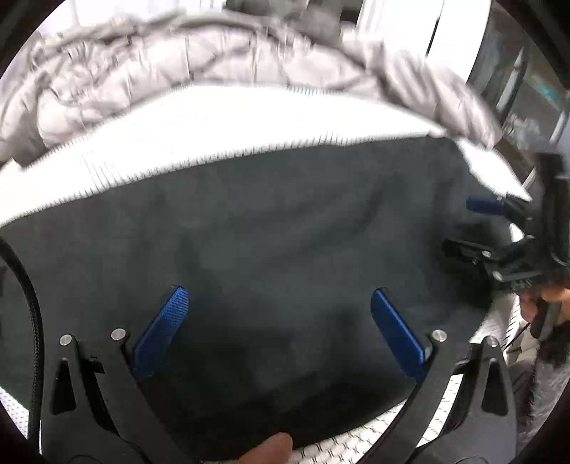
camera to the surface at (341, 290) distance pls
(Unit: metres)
0.147 m

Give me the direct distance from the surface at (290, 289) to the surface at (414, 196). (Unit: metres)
0.175 m

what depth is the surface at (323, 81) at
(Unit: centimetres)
48.1 cm

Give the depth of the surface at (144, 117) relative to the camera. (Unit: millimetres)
353 mm

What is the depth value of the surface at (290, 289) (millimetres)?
142 mm

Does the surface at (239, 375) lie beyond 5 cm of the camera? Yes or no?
Yes

